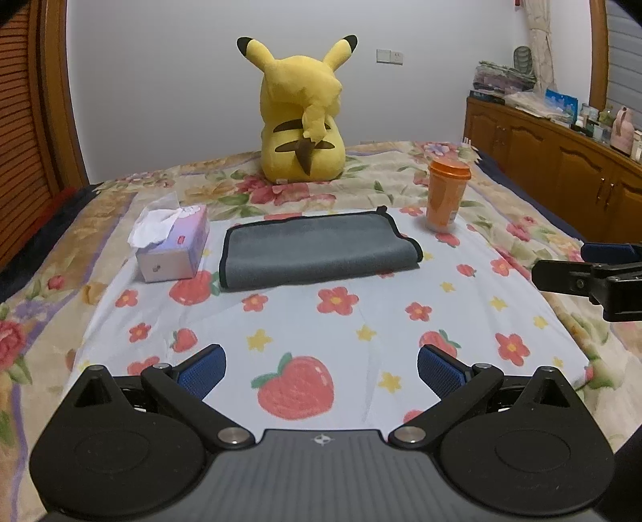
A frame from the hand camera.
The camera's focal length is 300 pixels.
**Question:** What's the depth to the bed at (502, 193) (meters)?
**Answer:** 0.781 m.

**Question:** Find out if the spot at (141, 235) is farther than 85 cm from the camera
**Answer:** No.

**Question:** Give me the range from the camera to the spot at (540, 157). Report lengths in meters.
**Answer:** 1.146 m.

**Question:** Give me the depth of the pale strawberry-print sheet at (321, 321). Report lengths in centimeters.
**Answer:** 36.0 cm.

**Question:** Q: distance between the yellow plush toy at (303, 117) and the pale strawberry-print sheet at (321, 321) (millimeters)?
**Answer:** 536 mm.

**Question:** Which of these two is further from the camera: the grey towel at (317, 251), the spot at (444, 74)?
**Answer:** The spot at (444, 74).

